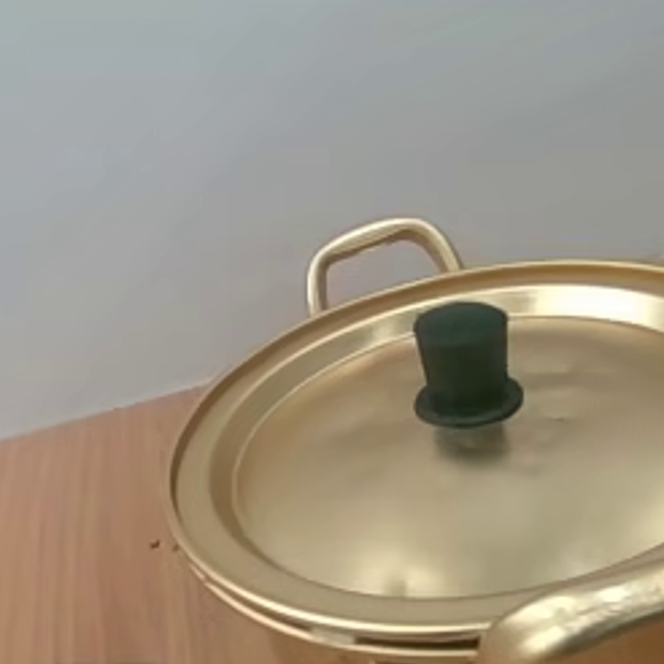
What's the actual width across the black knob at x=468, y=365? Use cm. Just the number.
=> 2.0
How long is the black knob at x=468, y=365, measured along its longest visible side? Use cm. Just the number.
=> 3.3
